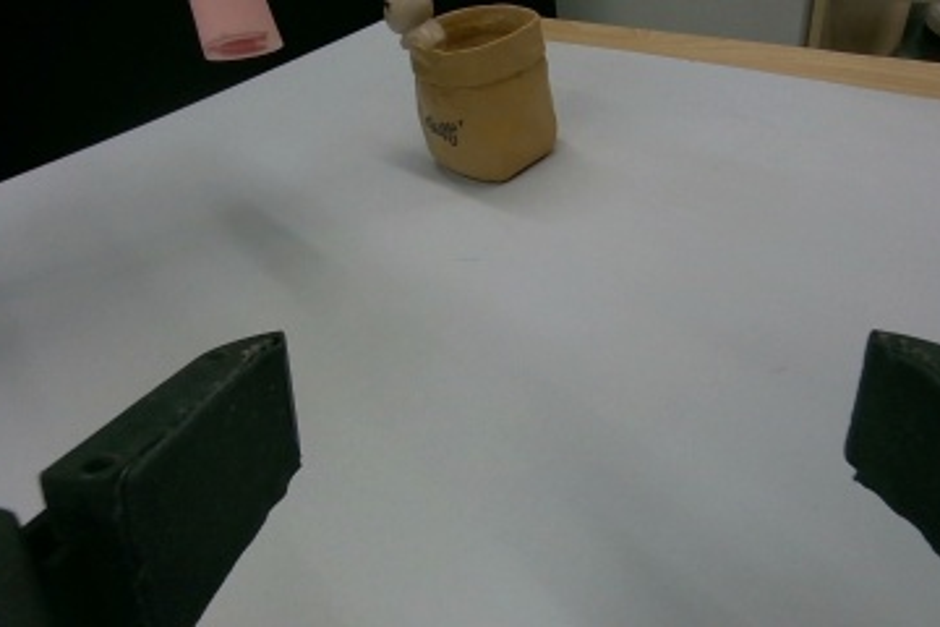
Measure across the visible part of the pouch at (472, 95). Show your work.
Real size ≈ 7.3 cm
Endpoints: (417, 105), (546, 84)
Apparent size = sqrt((546 - 417)^2 + (105 - 84)^2) = 131 px
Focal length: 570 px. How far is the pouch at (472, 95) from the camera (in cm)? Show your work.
Depth = focal length * real size / apparent size = 570 * 7.3 / 131 = 31.8 cm
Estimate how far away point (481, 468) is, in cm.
19.2
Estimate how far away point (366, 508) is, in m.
0.19
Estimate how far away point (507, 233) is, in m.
0.29
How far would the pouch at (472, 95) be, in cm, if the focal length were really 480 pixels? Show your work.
Depth = focal length * real size / apparent size = 480 * 7.3 / 131 = 26.7 cm
